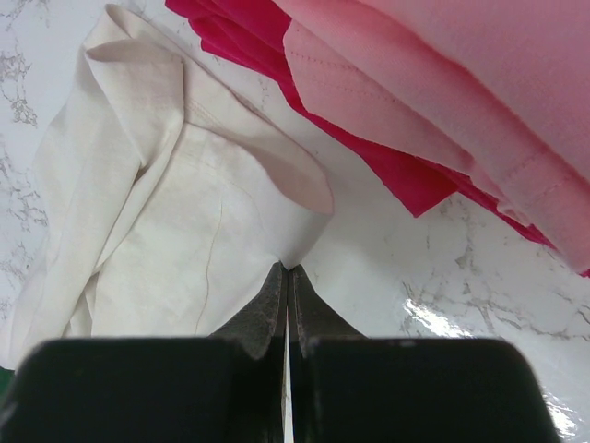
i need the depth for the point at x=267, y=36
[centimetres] 13cm
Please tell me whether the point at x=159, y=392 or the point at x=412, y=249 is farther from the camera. the point at x=412, y=249
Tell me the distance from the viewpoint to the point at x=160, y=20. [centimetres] 23cm
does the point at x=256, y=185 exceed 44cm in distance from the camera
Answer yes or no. no
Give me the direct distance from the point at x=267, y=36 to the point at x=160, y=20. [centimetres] 14cm
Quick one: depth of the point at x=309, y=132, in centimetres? 19cm
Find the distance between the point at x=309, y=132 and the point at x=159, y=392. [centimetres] 17cm
